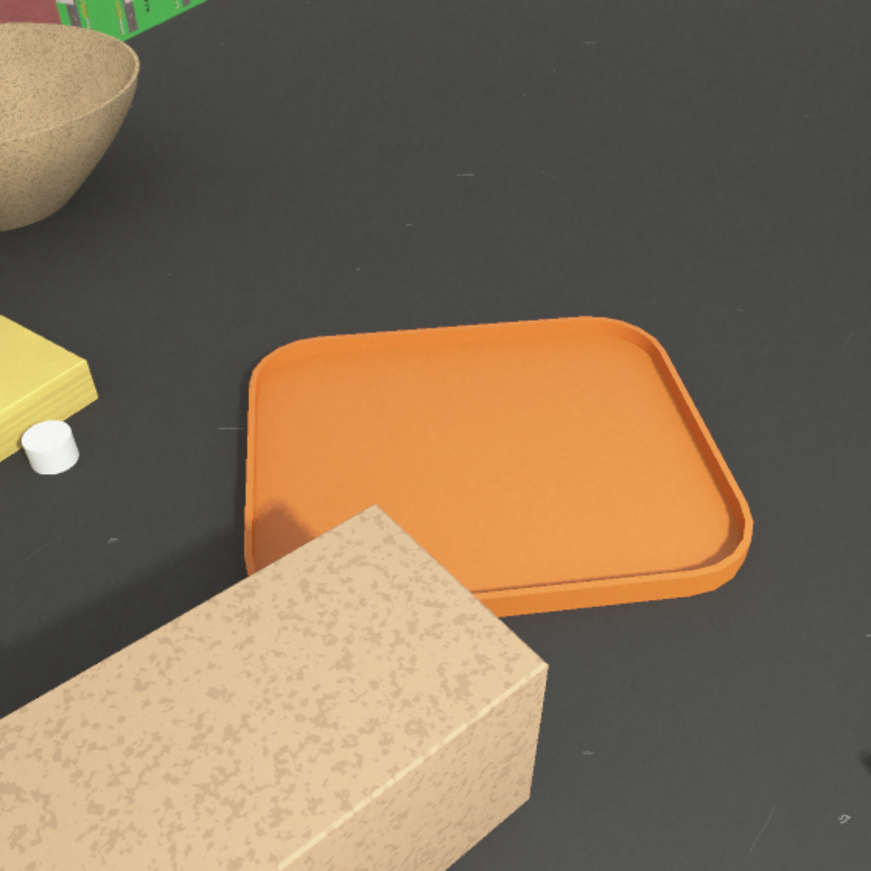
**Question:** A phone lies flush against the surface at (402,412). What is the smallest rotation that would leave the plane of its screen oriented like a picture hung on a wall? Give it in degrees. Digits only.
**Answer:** 90

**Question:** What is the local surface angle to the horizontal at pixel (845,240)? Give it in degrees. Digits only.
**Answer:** 0

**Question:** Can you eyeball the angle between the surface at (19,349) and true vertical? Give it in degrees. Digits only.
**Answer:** 90

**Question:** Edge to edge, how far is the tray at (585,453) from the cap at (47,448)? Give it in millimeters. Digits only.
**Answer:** 67

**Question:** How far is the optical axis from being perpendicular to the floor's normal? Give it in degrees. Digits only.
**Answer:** 42

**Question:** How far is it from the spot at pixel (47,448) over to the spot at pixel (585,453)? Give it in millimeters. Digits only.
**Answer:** 204

